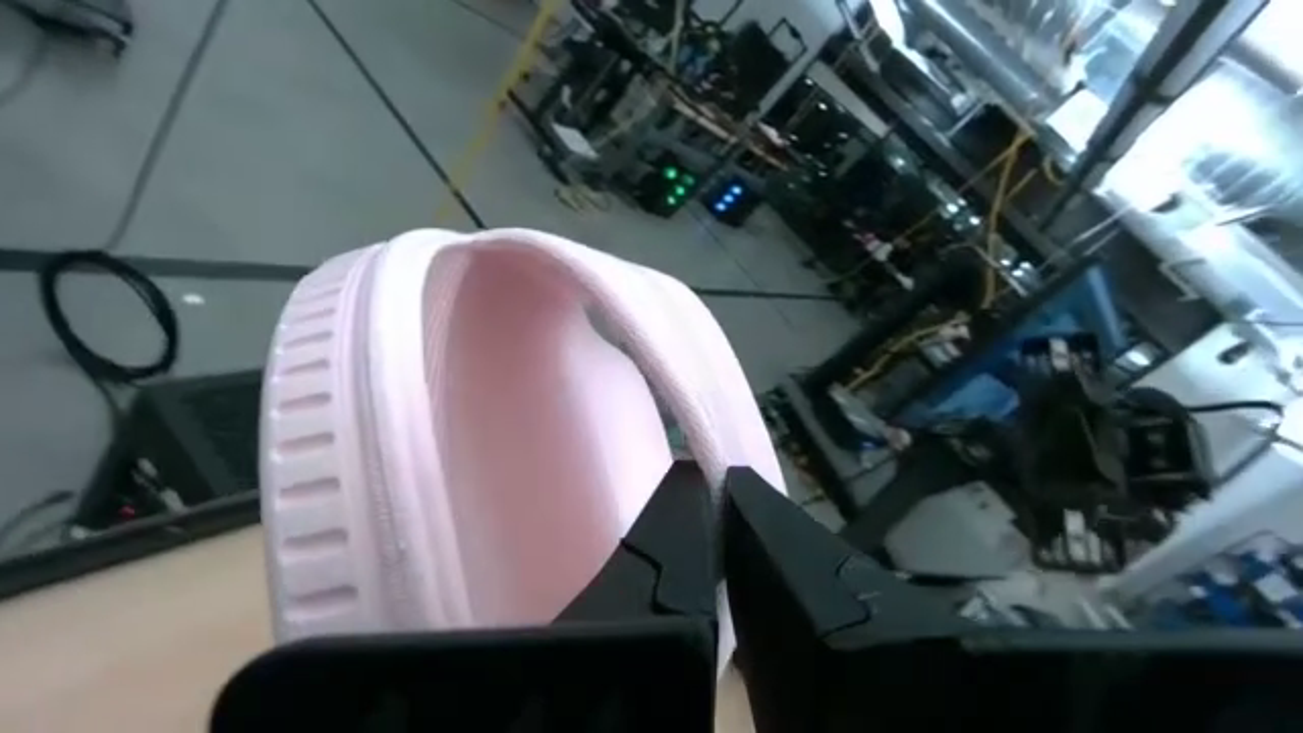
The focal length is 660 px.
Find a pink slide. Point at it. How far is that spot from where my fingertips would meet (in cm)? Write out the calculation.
Where the fingertips would meet: pixel (718, 487), depth ≈ 11.0 cm
Pink slide: pixel (395, 345), depth ≈ 10.3 cm
Ahead = object depth - fingertip depth = 10.3 - 11.0 = -0.7 cm
Right of the fingertips ≈ -5.1 cm
Down from the fingertips ≈ -2.3 cm
Total distance = √(ahead² + right² + down²) = √((-0.7)² + (-5.1)² + (-2.3)²) = 5.6 cm
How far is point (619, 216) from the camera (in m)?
4.50
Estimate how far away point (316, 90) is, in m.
2.84
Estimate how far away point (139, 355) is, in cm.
147.2
